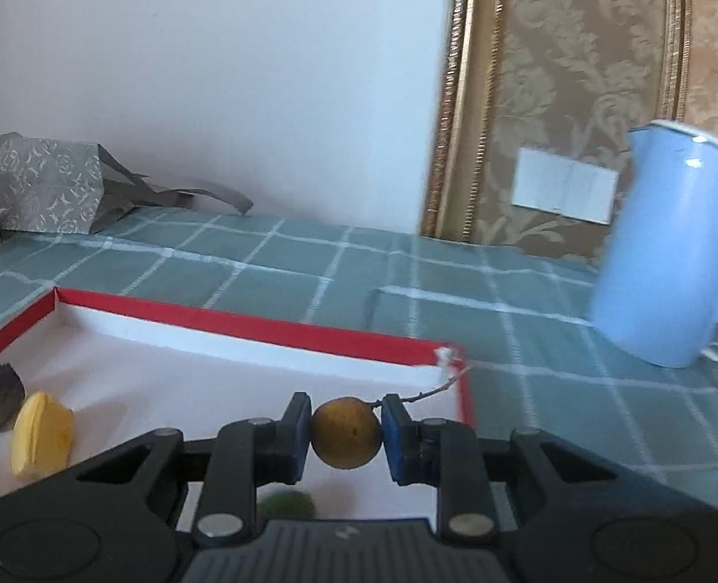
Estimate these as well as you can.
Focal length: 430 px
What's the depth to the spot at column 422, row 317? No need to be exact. That's 39 centimetres.
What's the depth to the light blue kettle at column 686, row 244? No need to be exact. That's 32 centimetres.
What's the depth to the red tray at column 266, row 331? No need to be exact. That's 29 centimetres.
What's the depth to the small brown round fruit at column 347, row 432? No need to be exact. That's 12 centimetres.
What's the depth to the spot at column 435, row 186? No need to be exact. That's 61 centimetres.
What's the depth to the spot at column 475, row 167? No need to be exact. That's 60 centimetres.
